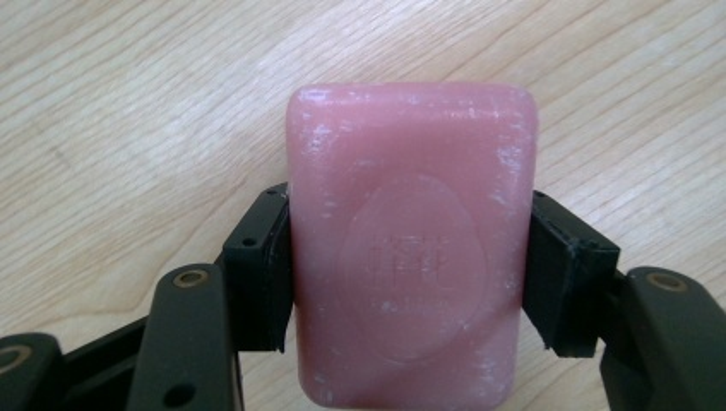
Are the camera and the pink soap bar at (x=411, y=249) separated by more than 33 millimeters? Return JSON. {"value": true}
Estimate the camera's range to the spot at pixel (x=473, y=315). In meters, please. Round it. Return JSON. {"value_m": 0.08}
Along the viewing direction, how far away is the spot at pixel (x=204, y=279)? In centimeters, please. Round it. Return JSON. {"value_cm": 7}
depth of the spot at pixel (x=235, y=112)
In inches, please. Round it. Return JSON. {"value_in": 4}
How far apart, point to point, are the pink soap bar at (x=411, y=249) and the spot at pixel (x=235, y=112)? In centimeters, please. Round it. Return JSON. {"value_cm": 7}
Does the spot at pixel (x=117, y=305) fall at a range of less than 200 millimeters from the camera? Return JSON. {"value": true}
